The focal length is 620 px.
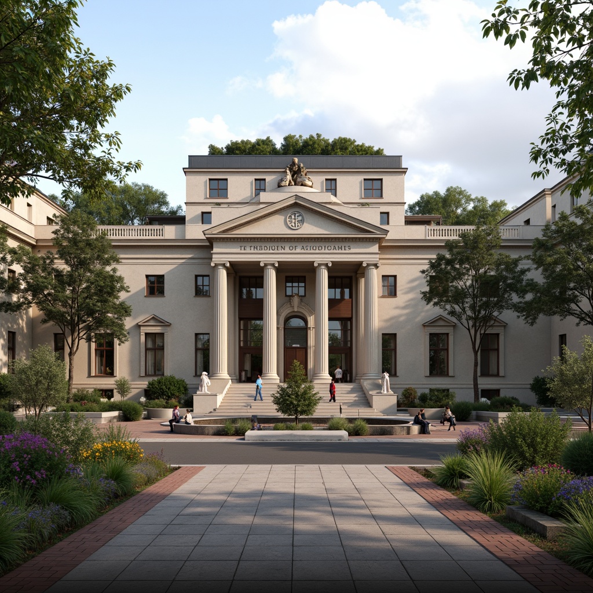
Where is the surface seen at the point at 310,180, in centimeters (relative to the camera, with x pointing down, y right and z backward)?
(-902, 106, -4878)

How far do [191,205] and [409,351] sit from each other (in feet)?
67.0

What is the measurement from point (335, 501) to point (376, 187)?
41.2 metres

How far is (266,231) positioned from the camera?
42.8 meters

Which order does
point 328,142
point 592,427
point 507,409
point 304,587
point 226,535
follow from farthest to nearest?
point 328,142
point 507,409
point 592,427
point 226,535
point 304,587

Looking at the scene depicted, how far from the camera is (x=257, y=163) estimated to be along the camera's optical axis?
51.5 meters

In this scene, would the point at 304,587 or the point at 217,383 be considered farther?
the point at 217,383

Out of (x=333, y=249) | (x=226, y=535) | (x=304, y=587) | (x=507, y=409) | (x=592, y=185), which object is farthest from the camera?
(x=333, y=249)

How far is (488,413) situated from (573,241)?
35.5 feet

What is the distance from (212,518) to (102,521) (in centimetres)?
183

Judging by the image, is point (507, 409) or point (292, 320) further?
point (292, 320)

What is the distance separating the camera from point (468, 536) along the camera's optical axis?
9430mm

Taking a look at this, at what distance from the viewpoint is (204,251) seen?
153ft

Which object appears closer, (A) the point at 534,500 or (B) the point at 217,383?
(A) the point at 534,500

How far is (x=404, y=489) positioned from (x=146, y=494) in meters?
5.47

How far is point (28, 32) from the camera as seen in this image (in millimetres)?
13141

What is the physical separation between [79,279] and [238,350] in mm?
12567

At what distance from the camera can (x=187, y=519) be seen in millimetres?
10570

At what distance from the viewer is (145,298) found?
4606cm

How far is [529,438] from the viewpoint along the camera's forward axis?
13680 mm

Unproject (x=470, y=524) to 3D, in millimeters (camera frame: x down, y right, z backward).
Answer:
(3730, 2848, -10227)

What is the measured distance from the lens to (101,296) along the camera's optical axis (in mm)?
40156

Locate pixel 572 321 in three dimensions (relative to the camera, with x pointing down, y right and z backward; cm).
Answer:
(169, 1848, -4184)
